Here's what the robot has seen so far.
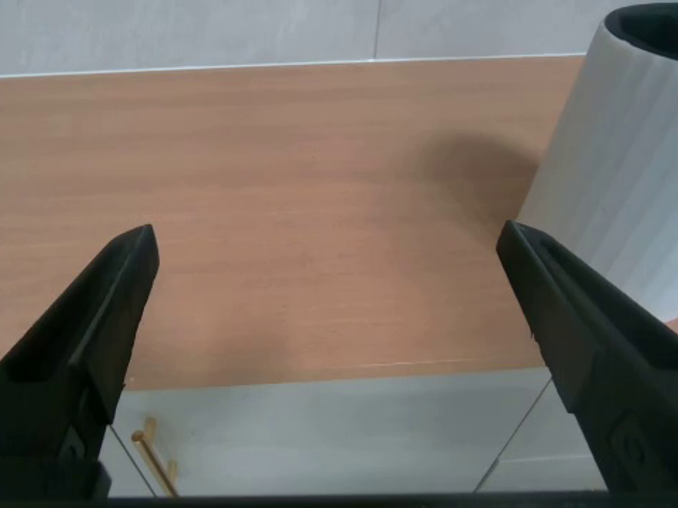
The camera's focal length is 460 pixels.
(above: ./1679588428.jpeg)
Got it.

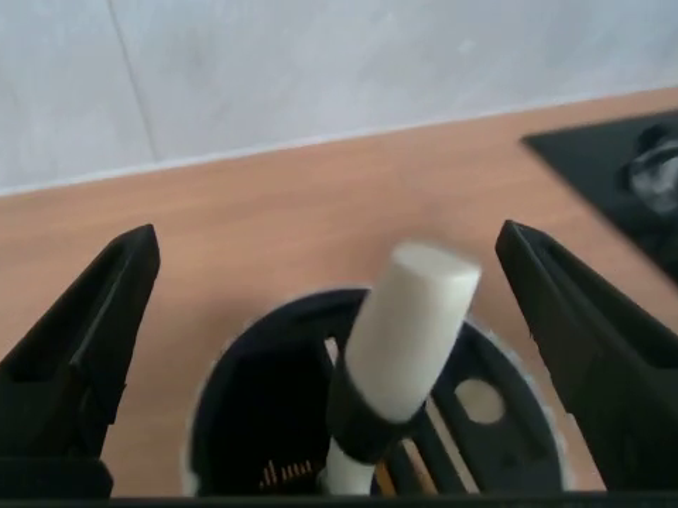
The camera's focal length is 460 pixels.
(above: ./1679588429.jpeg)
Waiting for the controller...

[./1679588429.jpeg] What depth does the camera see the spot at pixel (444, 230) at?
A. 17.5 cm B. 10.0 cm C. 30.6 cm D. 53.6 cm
D. 53.6 cm
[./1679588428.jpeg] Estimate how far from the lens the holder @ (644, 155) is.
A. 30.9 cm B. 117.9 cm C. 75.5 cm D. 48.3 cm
A. 30.9 cm
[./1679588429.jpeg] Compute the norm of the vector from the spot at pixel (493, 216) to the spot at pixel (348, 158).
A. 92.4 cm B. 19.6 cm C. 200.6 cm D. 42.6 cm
B. 19.6 cm
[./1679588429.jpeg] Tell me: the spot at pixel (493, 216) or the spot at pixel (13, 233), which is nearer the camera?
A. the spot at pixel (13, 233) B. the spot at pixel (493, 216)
A. the spot at pixel (13, 233)
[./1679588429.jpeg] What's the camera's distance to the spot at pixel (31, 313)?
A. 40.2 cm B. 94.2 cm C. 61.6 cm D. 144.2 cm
A. 40.2 cm
